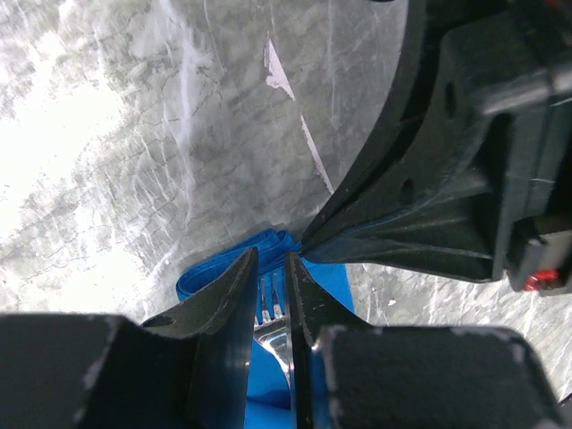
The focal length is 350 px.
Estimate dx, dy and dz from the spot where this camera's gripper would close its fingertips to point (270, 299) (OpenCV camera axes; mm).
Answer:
(-2, 25, 33)

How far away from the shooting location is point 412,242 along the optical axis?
0.131 m

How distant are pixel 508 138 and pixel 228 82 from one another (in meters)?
0.121

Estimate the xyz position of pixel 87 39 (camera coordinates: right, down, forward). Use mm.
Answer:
(-77, -69, 135)

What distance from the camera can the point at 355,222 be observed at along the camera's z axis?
12.8cm

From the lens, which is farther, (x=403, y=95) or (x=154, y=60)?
(x=154, y=60)

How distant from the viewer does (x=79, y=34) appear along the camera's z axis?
133 millimetres

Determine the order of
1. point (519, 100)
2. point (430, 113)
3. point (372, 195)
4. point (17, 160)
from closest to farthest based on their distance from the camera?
1. point (519, 100)
2. point (430, 113)
3. point (372, 195)
4. point (17, 160)

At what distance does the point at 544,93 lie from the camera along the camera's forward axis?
57mm

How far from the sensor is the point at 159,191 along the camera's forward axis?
16.2cm

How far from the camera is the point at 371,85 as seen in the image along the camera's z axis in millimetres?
180

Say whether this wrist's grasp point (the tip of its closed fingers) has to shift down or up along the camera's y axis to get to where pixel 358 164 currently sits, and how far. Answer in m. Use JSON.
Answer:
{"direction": "up", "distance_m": 0.037}

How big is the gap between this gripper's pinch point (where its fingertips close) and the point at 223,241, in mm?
41

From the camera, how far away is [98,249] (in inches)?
6.34

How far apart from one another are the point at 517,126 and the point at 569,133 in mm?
11

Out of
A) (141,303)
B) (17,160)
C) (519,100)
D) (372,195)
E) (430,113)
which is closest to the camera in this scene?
(519,100)

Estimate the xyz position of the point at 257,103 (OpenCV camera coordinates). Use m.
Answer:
(-0.013, -0.053, 0.164)

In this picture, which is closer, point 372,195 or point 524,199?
point 524,199

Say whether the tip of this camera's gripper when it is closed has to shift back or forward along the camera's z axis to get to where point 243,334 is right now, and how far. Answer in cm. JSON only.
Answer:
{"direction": "back", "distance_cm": 4.9}

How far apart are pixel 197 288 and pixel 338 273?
0.252 feet

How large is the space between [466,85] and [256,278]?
9.4 centimetres

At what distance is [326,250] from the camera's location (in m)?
0.151

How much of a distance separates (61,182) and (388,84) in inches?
6.43

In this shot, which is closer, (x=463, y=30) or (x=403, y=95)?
(x=463, y=30)

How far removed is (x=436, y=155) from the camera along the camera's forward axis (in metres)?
0.081

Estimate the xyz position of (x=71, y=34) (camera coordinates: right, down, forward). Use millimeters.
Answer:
(-82, -70, 133)

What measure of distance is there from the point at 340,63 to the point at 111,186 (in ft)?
0.402
